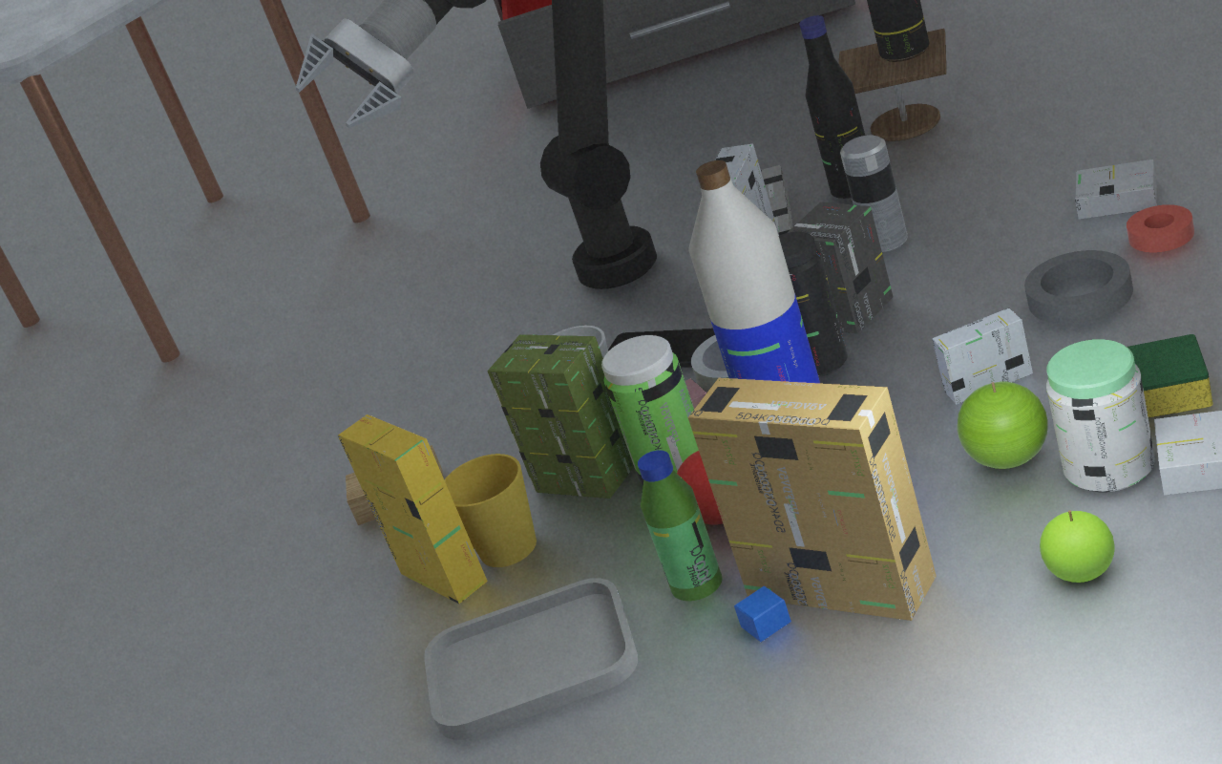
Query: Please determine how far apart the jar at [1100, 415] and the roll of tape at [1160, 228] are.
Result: Looks like 0.45 m.
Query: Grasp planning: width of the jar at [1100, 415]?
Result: My estimate is 0.08 m.
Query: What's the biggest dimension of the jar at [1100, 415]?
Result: 0.14 m.
